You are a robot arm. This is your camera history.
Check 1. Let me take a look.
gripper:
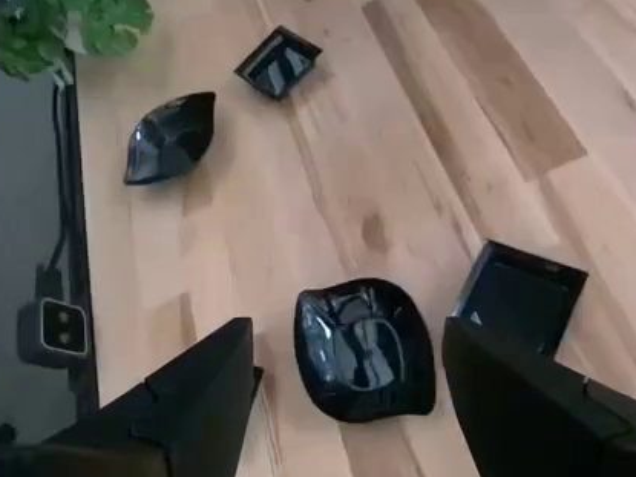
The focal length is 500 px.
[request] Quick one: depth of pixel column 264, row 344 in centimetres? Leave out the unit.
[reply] 35.9
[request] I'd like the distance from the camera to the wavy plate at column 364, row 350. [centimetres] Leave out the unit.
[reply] 30.9
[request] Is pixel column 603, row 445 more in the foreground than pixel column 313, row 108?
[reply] Yes
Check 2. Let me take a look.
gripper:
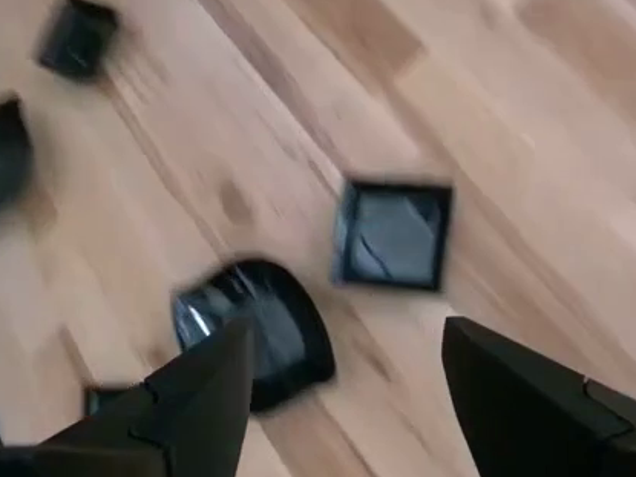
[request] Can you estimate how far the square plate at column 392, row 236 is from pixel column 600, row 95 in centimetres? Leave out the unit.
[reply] 13.1
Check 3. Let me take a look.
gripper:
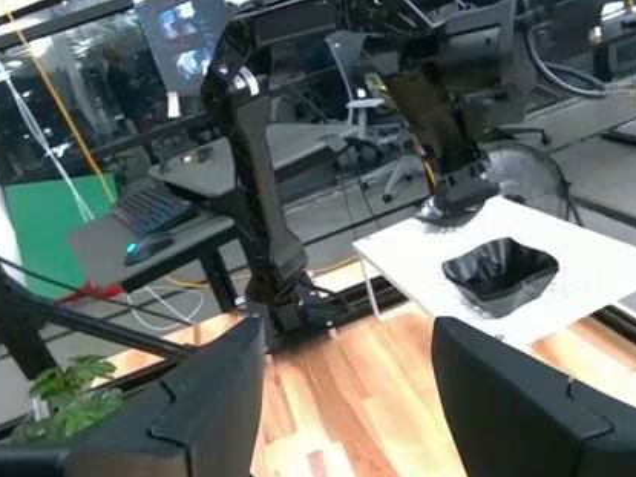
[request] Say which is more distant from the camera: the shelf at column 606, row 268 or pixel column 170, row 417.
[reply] shelf at column 606, row 268
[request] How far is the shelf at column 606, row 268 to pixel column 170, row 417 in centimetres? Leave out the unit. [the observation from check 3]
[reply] 54.7
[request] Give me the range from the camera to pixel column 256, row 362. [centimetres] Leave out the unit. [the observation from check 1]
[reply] 35.6
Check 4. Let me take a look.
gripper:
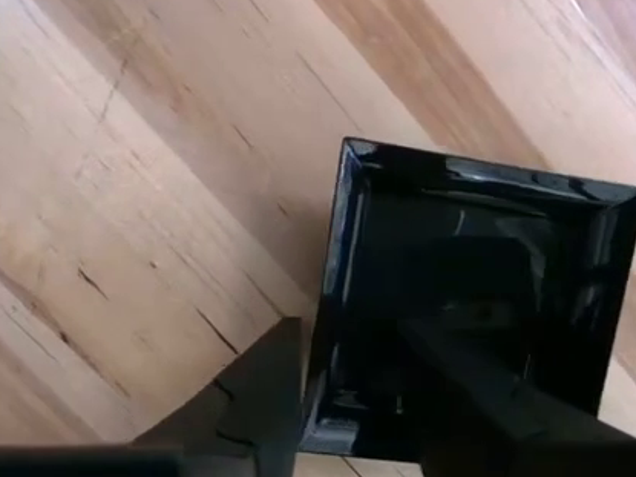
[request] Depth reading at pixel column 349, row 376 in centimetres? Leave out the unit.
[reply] 10.2
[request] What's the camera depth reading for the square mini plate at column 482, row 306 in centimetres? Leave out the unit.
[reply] 10.1
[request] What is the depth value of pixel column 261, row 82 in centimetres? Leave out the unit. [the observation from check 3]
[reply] 60.4
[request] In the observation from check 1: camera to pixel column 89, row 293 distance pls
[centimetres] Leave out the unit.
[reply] 43.5
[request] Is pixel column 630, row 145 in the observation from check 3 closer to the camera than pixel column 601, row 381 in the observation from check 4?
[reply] No
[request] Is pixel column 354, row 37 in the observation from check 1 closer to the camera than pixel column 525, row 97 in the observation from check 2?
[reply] No
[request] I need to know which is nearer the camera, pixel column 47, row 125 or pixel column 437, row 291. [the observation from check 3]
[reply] pixel column 437, row 291
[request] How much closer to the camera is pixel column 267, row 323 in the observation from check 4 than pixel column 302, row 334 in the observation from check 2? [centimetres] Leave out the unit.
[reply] 16.2
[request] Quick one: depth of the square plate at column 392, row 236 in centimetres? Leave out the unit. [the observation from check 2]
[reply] 27.6
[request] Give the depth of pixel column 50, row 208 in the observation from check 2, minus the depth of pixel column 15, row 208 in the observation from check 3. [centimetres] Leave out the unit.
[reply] -299.3
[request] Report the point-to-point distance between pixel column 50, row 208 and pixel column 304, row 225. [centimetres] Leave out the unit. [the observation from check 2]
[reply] 20.9
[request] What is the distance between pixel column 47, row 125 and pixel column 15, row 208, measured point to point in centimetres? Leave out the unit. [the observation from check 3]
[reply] 72.3
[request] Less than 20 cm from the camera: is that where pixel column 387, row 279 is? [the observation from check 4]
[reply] Yes
